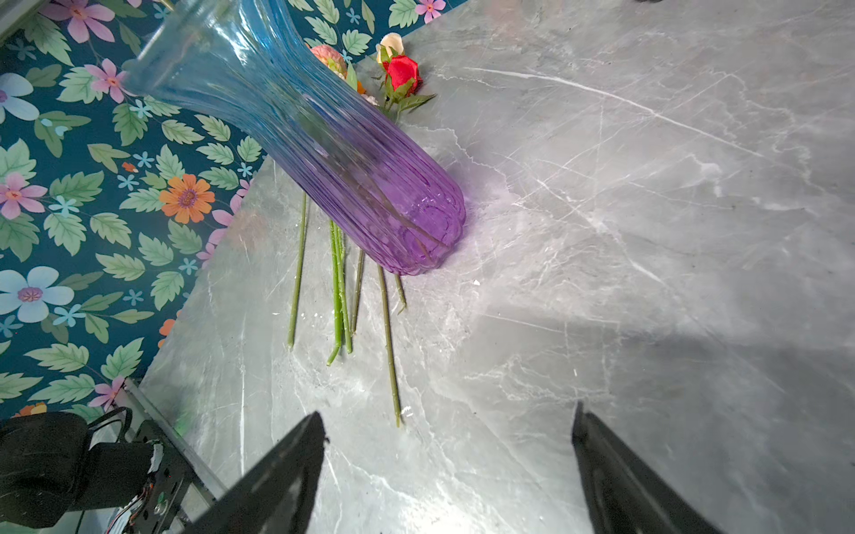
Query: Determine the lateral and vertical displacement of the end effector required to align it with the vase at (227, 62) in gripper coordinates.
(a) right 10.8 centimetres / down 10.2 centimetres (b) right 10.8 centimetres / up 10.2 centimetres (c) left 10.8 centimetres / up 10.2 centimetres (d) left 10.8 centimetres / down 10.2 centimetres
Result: (c) left 10.8 centimetres / up 10.2 centimetres
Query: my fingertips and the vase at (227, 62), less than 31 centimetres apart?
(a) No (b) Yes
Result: (b) Yes
